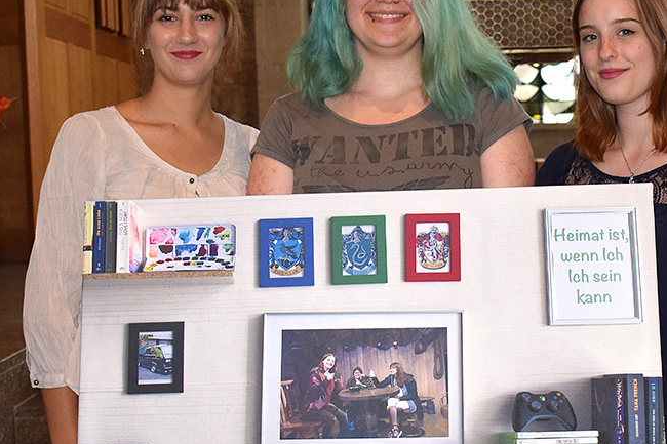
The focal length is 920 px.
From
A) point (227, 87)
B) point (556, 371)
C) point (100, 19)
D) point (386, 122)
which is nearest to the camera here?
point (556, 371)

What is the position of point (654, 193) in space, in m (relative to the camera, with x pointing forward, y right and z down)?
(1.50, 0.53, -0.05)

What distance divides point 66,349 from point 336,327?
52cm

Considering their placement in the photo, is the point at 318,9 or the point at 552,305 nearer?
the point at 552,305

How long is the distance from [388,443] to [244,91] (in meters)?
7.27

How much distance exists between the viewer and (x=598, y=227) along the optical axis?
139 cm

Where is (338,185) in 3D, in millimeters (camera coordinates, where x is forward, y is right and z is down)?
(1612, 9, -64)

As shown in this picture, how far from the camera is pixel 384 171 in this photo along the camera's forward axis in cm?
160

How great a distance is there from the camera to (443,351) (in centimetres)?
141

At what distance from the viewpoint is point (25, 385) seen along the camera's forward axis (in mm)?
3372

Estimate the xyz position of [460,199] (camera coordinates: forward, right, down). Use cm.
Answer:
(144, 20, -4)

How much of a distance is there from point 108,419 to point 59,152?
0.52m

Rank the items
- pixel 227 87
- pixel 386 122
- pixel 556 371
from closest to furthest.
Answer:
pixel 556 371 → pixel 386 122 → pixel 227 87

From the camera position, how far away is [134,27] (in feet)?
5.99

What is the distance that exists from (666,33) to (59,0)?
17.5 ft

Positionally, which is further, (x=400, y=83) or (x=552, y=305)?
(x=400, y=83)

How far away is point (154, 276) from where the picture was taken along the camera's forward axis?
4.76ft

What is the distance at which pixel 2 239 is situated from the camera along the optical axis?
5.94m

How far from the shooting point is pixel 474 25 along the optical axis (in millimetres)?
1649

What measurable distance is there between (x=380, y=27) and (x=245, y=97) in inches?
274

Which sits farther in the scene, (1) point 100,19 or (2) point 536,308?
(1) point 100,19

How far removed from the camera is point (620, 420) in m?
1.33

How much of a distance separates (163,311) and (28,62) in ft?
15.5
